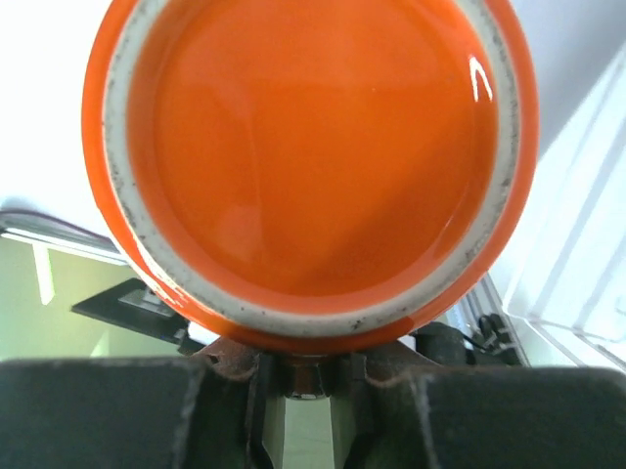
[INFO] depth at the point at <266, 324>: 0.075 m.
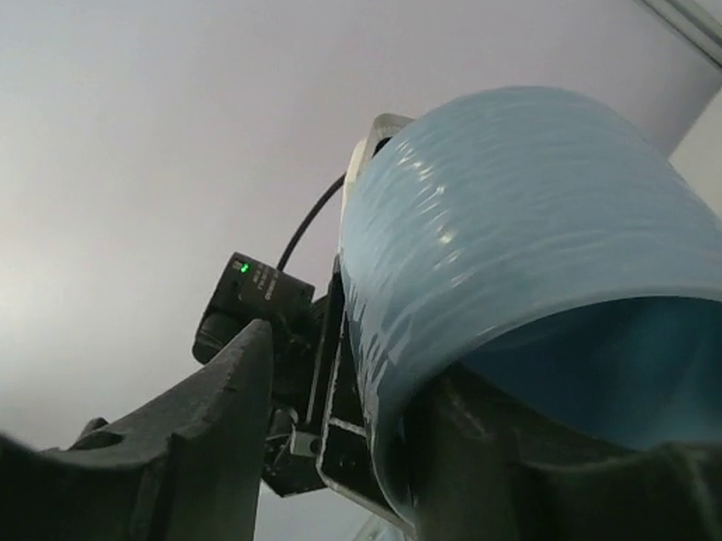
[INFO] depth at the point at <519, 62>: 0.717 m.
